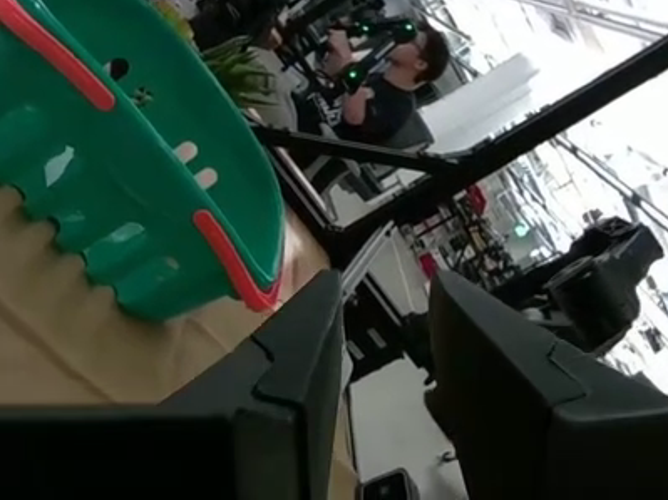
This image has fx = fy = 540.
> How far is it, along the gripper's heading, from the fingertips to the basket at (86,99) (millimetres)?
163 mm.
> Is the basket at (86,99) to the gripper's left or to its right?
Left.
